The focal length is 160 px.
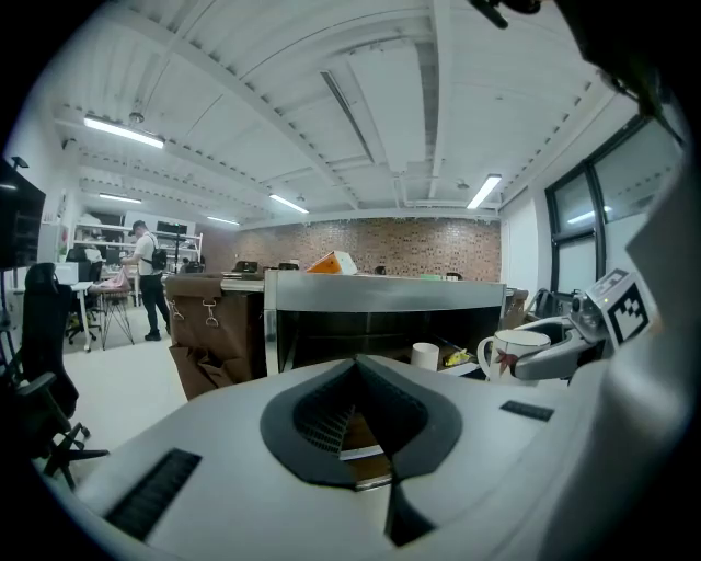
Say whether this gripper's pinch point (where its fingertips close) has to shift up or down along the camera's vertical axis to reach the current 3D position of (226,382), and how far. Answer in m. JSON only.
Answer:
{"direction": "down", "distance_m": 0.192}

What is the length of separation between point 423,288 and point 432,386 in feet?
1.116

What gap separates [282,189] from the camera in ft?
10.814

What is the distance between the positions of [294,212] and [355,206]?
181.8 centimetres

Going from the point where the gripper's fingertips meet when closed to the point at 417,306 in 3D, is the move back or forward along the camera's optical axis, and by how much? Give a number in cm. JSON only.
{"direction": "forward", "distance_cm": 27.0}

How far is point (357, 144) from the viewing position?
77.29 inches

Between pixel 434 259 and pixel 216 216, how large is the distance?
601.1 cm

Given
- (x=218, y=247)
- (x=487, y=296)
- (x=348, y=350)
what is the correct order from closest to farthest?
(x=487, y=296) < (x=348, y=350) < (x=218, y=247)

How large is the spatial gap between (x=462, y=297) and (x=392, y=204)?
389.2 cm

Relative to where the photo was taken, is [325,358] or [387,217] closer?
[325,358]

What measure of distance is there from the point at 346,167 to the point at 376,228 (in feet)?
5.408

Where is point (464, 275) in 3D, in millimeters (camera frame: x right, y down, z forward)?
(2448, -75, 3221)

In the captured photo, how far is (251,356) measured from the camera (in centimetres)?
32.3

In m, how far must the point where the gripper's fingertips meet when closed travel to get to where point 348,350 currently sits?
0.583

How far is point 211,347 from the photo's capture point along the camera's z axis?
300 millimetres

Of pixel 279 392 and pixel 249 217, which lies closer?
pixel 279 392

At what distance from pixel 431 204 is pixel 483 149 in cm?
160.6

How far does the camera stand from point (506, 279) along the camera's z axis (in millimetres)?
2791

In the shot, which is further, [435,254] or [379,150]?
[435,254]

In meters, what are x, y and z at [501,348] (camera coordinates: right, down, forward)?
(0.182, 0.086, 0.154)

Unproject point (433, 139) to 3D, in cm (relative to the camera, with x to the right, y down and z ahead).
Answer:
(104.0, -180.7, 164.3)

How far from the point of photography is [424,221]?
351.8 centimetres

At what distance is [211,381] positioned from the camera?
30.9 centimetres

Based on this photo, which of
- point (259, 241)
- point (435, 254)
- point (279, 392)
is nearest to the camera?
point (279, 392)

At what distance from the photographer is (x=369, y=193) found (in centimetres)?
345.6

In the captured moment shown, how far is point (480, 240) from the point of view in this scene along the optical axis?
3.129m

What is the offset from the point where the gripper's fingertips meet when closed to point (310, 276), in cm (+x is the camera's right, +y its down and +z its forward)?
(-9.1, -5.8, 21.0)
